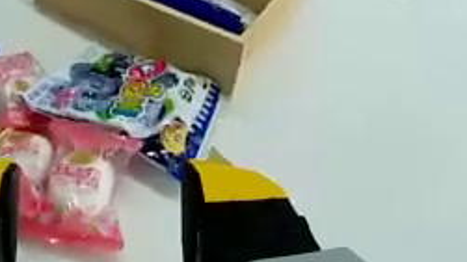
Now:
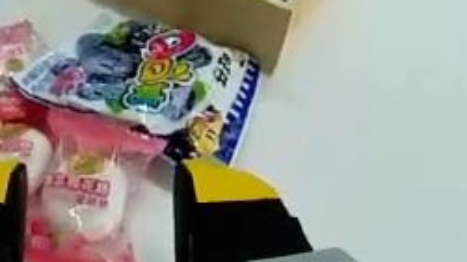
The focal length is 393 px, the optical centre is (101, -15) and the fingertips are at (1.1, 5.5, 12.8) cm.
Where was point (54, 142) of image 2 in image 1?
[55, 143]
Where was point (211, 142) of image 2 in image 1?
[178, 144]
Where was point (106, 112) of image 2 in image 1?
[97, 120]
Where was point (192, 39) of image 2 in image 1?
[164, 67]
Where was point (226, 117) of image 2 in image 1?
[190, 127]
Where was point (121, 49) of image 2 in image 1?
[106, 74]
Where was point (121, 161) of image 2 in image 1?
[109, 156]
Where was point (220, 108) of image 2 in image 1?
[185, 119]
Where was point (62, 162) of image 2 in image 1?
[63, 157]
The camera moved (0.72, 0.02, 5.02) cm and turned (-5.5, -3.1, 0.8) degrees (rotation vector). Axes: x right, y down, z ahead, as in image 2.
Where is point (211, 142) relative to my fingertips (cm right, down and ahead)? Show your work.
Match in image 1: (178, 144)
Lens distortion: large, but it has little effect on this depth
Corrected for the turn = (178, 144) rotated by (5.5, 3.1, -0.8) degrees = (199, 102)
Disparity in y = 102 - 142 = -40 px
Pixels from centre = 102 - (-15) = 117 px
Depth = (focal length * move down - pixels from centre * move ahead) / disparity = (393 * 0.02 - 117 * 5.02) / (-40) = (7.86 - 587.34) / (-40) = -579.48 / (-40) = 14.5 cm
Right of the camera ≈ 4.4 cm
Down from the camera ≈ 6.3 cm
From the fingertips = (right, down, depth) - fingertips = (4.4, 6.3, 14.5) - (1.1, 5.5, 12.8) = (3.3, 0.8, 1.7) cm
Between the fingers? no
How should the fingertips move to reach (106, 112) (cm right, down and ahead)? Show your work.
Match in image 1: (97, 120)
Lens distortion: too large to triangulate
Depth ≈ 15.5 cm
Right of the camera ≈ 0.2 cm
Down from the camera ≈ 5.2 cm
From the fingertips = (right, down, depth) - fingertips = (0.2, 5.2, 15.5) - (1.1, 5.5, 12.8) = (-0.9, -0.3, 2.7) cm
Between the fingers? no
